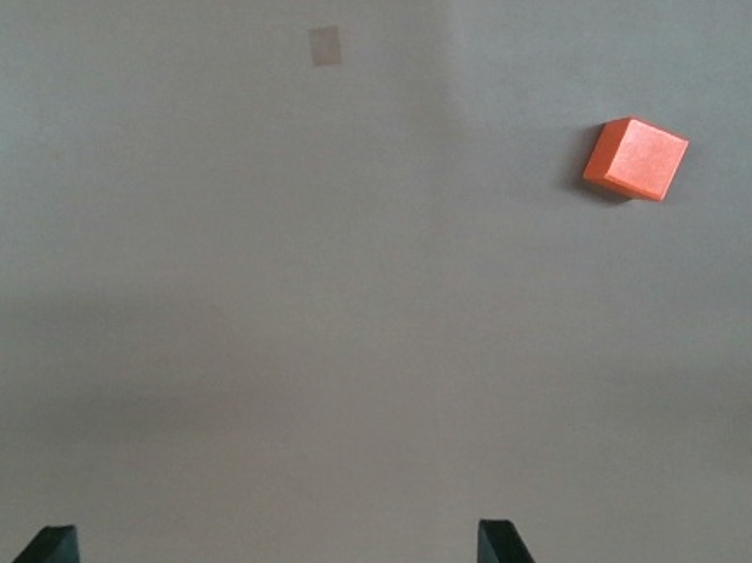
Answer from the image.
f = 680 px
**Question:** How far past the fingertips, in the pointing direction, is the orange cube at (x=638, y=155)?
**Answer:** 346 millimetres

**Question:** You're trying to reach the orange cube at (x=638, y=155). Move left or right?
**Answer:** right

